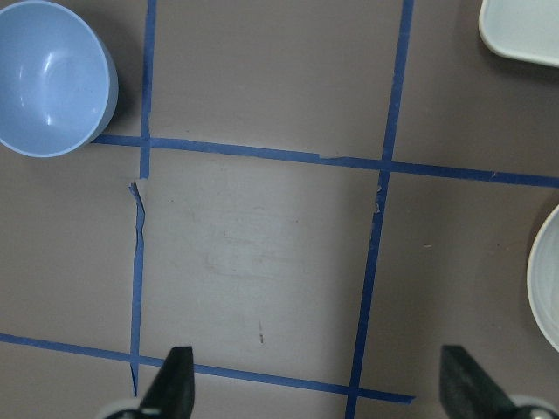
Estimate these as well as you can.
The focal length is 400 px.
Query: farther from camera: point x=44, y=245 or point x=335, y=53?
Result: point x=44, y=245
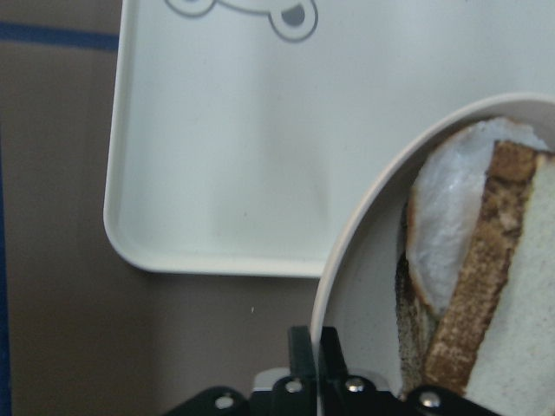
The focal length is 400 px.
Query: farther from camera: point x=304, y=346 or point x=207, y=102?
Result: point x=207, y=102
